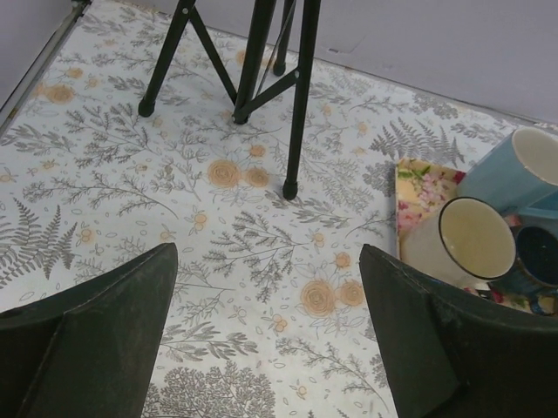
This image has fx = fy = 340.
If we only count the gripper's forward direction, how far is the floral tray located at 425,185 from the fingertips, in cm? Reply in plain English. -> Along where the gripper points, the separation between its tips and the floral tray located at 425,185 is 25.0 cm.
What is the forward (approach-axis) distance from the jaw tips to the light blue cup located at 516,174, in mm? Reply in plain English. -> The approach depth from the fingertips to the light blue cup located at 516,174 is about 191 mm.
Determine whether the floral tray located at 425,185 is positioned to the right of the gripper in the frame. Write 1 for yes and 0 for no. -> 1
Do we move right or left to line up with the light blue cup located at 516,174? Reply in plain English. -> In this image, the light blue cup located at 516,174 sits on the gripper's right.
